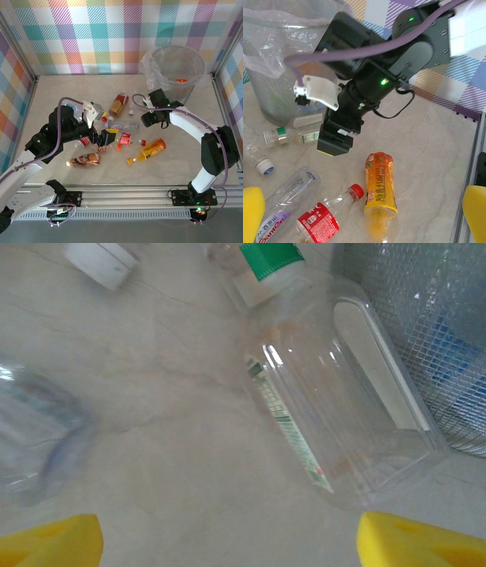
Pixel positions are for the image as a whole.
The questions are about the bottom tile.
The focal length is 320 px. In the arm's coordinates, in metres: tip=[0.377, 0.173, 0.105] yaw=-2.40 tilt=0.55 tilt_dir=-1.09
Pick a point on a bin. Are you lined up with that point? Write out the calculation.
Bin: pixel (437, 312)
Where the gripper would land: (204, 482)
Offset right in the image ≈ 0.092 m
Offset up in the image ≈ 0.077 m
Image right, in the arm's axes = (cos(yaw), sin(yaw)) = (cos(-2.40), sin(-2.40)) = (-0.737, -0.675)
Image up, in the arm's axes = (-sin(yaw), cos(yaw)) = (0.675, -0.737)
Move = offset right * image right + offset up * image up = 0.092 * (-0.737, -0.675) + 0.077 * (0.675, -0.737) = (-0.016, -0.119) m
Target = tip + move = (0.377, 0.173) + (-0.016, -0.119) = (0.361, 0.054) m
Length of the move = sqrt((-0.016)^2 + (-0.119)^2) = 0.120 m
Lined up (within 0.02 m)? 0.120 >= 0.02, so no
